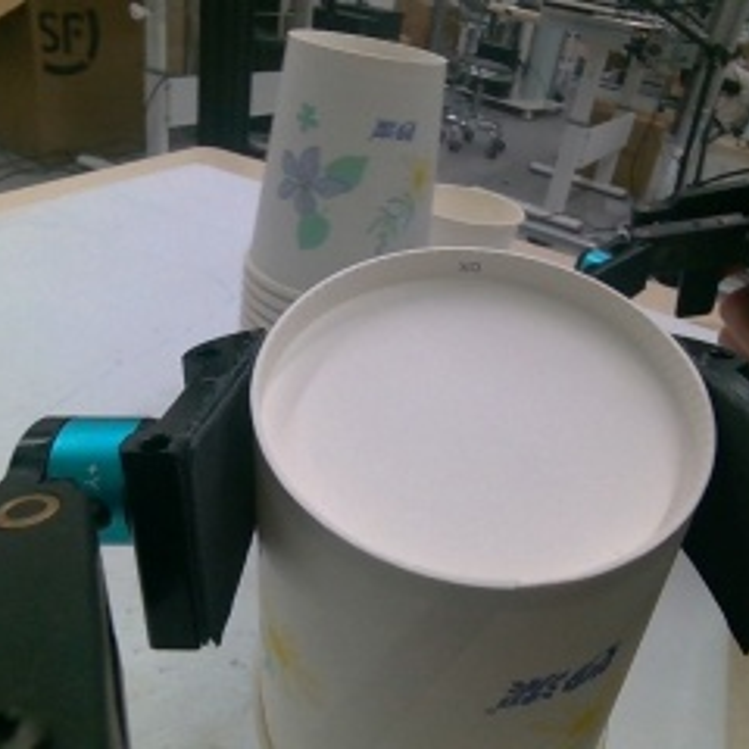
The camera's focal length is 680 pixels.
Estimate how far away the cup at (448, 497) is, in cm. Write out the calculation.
Actual span ~ 5.2 cm
Edge pixels: (257, 497), (700, 497)
Span in the image = 700 - 257 = 443 px
Depth = focal length * actual span / span in the image = 680 * 5.2 / 443 = 8.0 cm
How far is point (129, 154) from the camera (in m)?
2.466
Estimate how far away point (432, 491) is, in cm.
8.1
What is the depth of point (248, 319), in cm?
25.9
